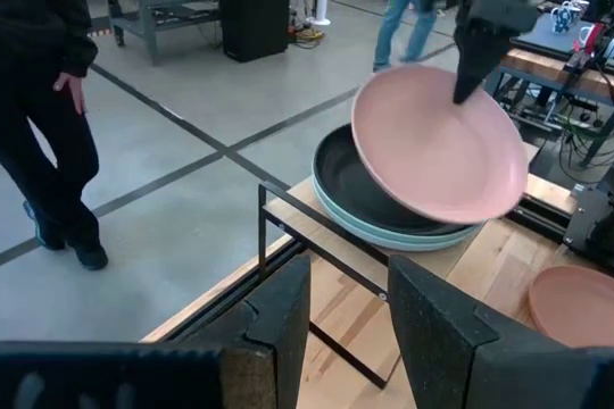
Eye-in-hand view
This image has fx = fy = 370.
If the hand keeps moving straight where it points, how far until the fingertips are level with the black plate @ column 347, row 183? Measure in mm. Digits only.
304
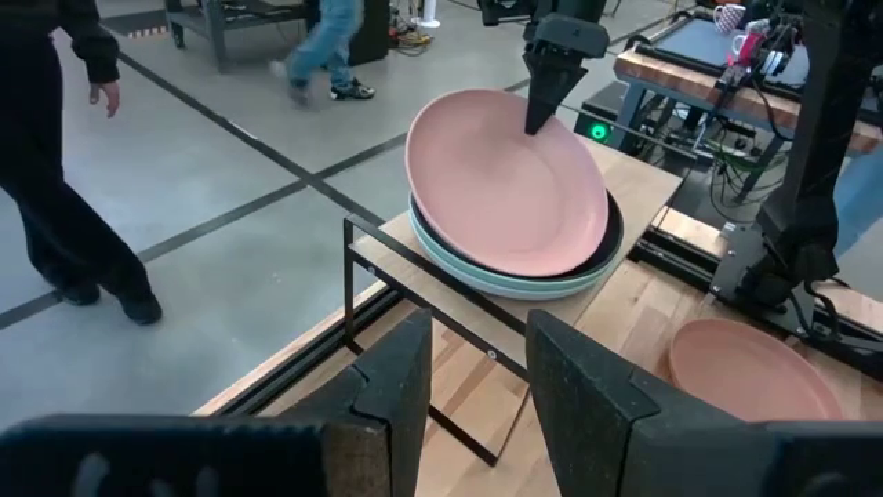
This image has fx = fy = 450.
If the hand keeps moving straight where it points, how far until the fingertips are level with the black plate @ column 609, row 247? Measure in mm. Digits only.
275
